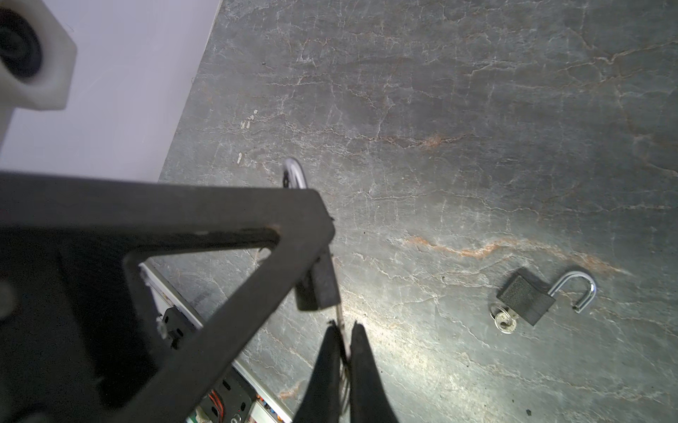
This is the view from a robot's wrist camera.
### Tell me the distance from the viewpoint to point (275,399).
about 12 inches

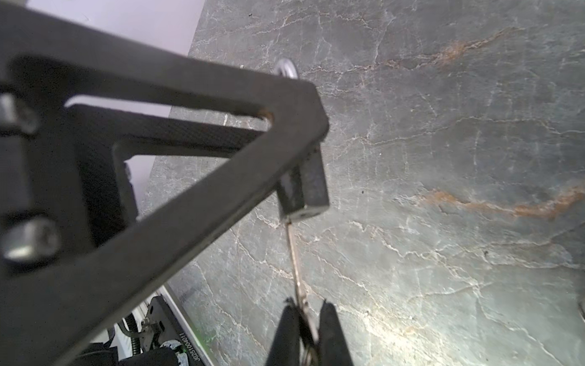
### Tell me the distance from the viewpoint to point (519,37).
about 7 inches

